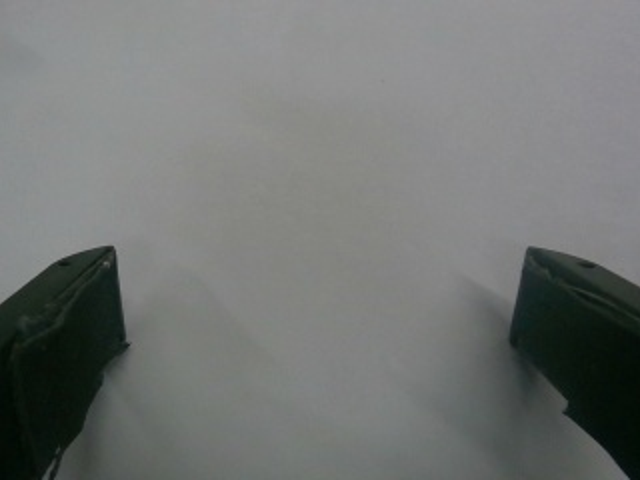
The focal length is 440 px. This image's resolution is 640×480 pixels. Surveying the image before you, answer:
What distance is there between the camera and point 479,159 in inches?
5.40

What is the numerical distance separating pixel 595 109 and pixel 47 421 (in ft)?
0.560

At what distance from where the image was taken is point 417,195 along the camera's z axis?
130mm

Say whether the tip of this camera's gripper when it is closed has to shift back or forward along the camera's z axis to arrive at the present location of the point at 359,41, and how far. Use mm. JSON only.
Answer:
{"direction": "forward", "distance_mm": 41}

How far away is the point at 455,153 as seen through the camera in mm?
137

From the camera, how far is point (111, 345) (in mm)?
84

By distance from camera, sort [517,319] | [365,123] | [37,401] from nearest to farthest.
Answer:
[37,401] → [517,319] → [365,123]

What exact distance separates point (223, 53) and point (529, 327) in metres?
0.124

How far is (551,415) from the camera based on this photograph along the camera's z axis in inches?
4.35

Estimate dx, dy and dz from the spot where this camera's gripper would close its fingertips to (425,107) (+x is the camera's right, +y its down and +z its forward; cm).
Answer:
(3.5, -5.1, 3.1)

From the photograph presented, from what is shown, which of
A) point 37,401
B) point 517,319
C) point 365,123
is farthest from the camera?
point 365,123

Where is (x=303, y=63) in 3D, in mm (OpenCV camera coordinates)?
(-6, -60, 147)

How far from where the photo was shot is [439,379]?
0.365ft

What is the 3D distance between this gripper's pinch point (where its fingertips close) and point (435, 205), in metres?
0.043

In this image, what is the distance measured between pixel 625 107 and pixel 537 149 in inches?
1.43

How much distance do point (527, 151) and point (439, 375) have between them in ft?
0.247

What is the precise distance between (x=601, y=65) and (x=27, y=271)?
19.4 cm

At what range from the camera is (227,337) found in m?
0.110

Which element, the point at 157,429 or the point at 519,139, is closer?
the point at 157,429

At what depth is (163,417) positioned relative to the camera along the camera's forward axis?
0.324ft

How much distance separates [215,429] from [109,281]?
0.044 meters

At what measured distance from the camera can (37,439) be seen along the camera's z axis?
5.7 centimetres

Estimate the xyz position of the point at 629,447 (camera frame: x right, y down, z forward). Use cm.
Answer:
(4.5, 3.1, 6.8)

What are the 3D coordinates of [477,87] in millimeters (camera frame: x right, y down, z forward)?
(51, -50, 147)

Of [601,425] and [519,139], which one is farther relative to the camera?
[519,139]

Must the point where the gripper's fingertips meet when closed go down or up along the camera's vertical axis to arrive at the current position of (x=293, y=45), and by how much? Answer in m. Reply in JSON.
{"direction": "up", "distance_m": 0.075}

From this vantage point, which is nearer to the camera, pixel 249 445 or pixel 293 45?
pixel 249 445
